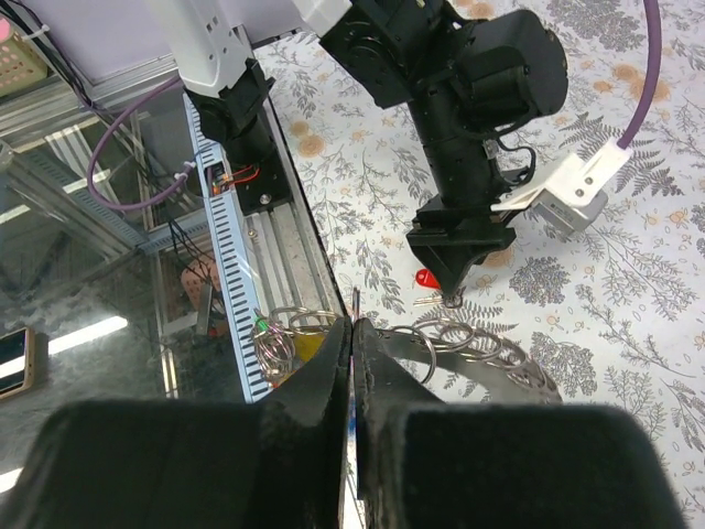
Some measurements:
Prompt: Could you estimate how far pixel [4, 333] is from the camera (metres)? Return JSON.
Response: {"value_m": 0.546}

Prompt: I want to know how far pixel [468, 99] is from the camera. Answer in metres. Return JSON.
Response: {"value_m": 0.301}

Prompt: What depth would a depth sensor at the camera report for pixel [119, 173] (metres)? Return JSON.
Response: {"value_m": 0.656}

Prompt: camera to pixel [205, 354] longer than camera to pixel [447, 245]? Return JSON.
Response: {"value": true}

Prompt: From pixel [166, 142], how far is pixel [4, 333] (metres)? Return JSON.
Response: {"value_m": 0.344}

